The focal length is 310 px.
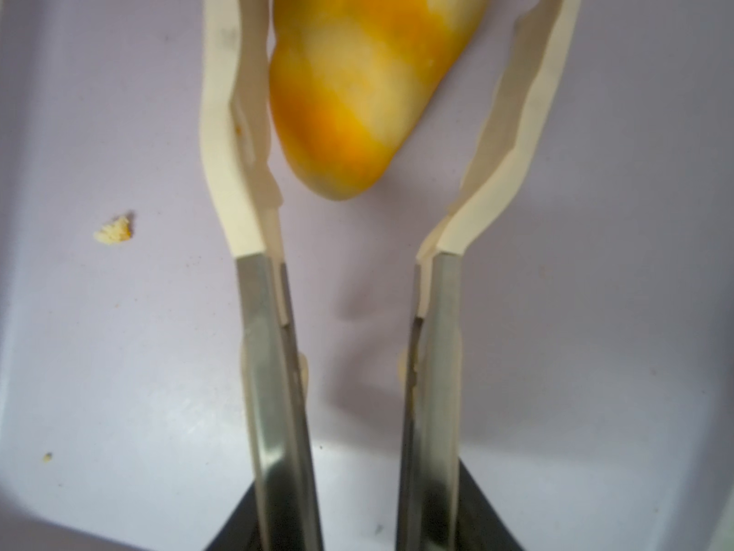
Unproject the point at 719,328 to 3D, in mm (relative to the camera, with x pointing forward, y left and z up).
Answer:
(112, -126, -18)

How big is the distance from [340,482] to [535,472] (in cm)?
7.4

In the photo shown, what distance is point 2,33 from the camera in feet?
0.315

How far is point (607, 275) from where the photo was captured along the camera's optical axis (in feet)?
0.362

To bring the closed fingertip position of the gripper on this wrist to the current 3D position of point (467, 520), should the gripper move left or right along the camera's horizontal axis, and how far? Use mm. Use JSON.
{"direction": "right", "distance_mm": 23}

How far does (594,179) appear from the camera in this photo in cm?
10.7

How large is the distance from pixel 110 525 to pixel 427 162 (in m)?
0.178

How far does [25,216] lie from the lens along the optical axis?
108mm

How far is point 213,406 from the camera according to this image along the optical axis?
11.6cm

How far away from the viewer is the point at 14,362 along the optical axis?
11.4cm

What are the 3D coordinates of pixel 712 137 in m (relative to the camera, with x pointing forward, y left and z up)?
(0.106, -0.117, 0.044)

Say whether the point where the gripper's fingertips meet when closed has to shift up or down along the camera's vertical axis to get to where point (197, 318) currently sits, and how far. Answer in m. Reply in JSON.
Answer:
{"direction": "up", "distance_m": 0.035}

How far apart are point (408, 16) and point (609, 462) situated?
0.509 feet

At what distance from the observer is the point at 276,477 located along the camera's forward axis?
0.054m

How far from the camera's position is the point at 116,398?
4.54 inches

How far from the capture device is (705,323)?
112mm

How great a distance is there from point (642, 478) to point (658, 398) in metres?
0.029

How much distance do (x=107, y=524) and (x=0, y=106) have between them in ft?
0.481

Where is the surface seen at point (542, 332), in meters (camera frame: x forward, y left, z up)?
(0.112, -0.063, -0.019)

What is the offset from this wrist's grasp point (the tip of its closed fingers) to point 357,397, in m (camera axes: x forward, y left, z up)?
(0.021, 0.001, 0.007)

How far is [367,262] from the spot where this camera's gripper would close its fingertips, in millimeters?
56

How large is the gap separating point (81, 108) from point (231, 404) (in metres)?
0.111
